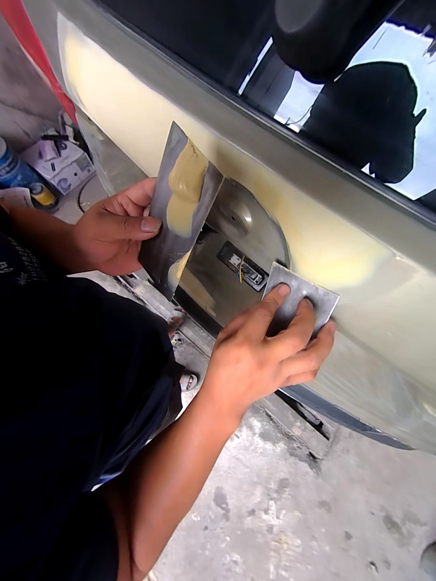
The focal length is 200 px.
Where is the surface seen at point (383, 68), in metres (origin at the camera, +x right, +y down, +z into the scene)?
(0.237, -0.317, 0.286)

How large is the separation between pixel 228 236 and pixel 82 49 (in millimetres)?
293

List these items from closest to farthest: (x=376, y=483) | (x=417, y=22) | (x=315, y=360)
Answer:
(x=315, y=360) → (x=417, y=22) → (x=376, y=483)

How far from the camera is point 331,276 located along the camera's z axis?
19.6 cm

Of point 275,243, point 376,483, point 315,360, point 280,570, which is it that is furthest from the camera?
point 376,483

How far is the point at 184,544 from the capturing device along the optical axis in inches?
38.82

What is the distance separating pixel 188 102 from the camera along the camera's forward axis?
197mm

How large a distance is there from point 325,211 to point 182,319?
3.807 ft

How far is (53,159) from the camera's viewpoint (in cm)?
139.7

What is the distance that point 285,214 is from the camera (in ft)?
0.62

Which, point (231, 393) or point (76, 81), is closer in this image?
point (231, 393)

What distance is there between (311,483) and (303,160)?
155.3 cm

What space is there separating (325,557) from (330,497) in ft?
0.81

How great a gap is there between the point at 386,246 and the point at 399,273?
25mm

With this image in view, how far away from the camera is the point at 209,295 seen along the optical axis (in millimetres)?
519

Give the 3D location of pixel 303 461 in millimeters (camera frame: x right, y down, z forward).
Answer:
(481, 957, 1121)

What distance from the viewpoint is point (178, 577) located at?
0.95 metres

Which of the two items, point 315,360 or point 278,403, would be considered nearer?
point 315,360

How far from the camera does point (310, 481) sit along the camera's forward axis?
1.10 meters

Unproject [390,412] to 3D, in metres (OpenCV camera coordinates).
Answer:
(0.333, 0.235, 0.387)

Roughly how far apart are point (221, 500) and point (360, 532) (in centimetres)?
73.7

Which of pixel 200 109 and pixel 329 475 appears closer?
pixel 200 109

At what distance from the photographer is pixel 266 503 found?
3.442 feet
